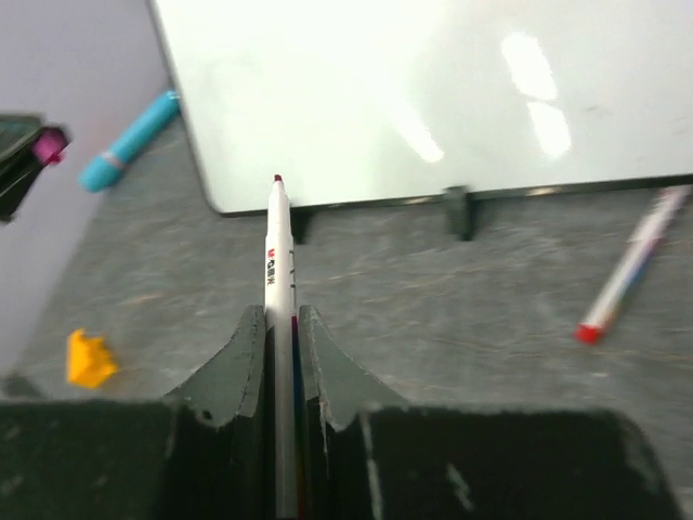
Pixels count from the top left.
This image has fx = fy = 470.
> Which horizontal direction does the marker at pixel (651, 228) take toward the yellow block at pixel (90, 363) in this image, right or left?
Left.
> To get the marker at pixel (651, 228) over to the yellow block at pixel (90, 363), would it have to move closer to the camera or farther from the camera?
Farther.
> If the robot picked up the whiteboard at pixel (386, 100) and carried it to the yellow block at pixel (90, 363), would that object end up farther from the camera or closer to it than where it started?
Farther.
